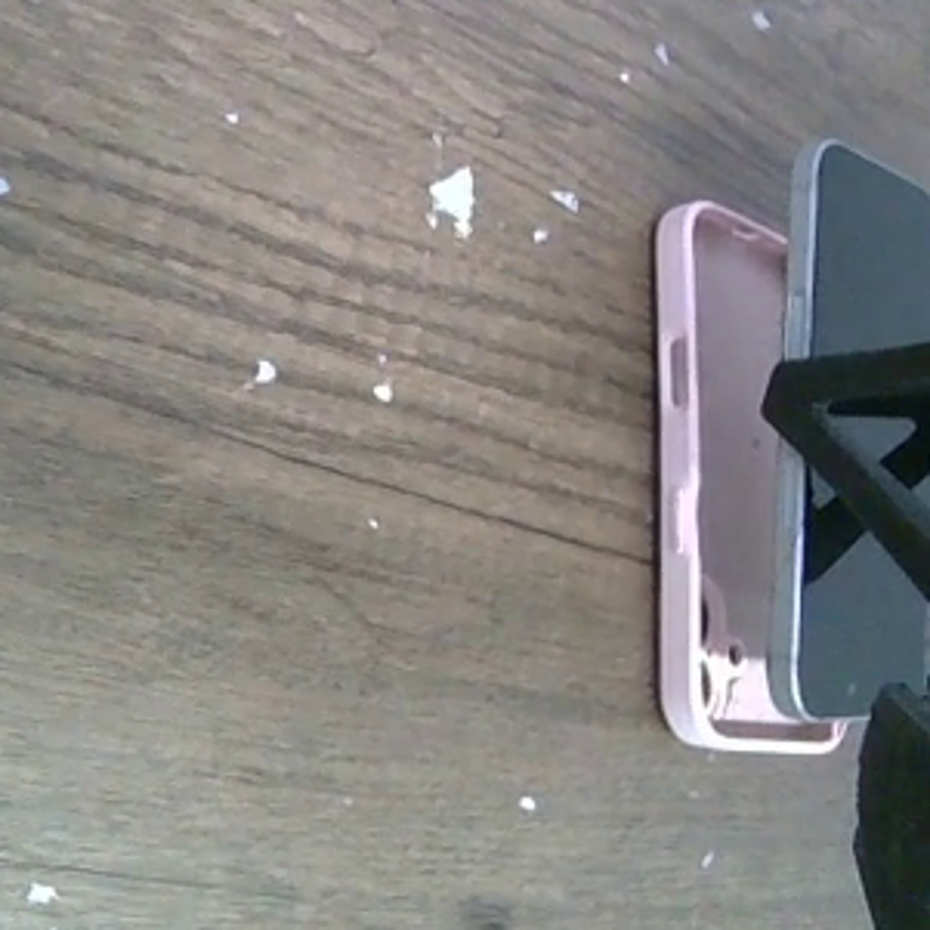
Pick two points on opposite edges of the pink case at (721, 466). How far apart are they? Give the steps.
Physical size ~ 15.4 cm
Opposite edges: (689, 206), (757, 748)
Apparent size = sqrt((757 - 689)**2 + (748 - 206)**2) = 546 px
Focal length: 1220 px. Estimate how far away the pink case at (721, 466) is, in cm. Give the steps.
Distance = focal length * physical size / apparent size = 1220 * 15.4 / 546 = 34.4 cm
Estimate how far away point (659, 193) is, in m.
0.359
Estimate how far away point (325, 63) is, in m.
0.289
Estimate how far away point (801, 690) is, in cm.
28.7
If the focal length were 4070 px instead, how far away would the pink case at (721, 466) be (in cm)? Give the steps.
Distance = focal length * physical size / apparent size = 4070 * 15.4 / 546 = 114.8 cm
